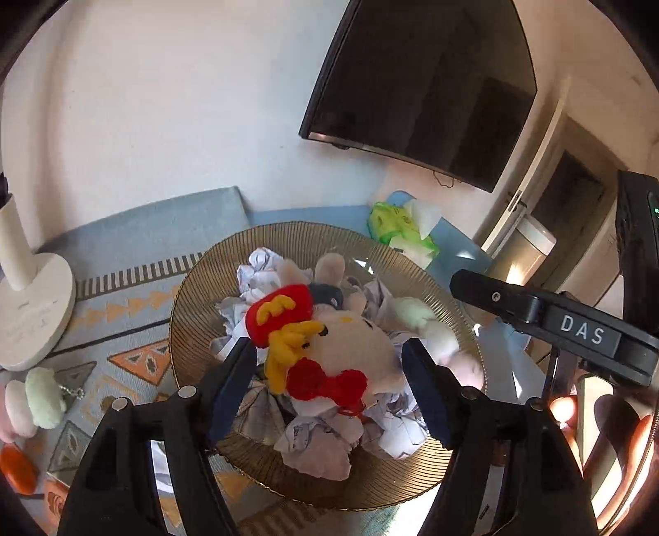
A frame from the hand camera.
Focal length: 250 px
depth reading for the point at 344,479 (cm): 12.2
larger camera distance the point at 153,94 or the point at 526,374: point at 526,374
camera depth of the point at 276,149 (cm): 34.2
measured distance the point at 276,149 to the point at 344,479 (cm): 39.7
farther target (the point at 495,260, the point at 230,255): point at 495,260
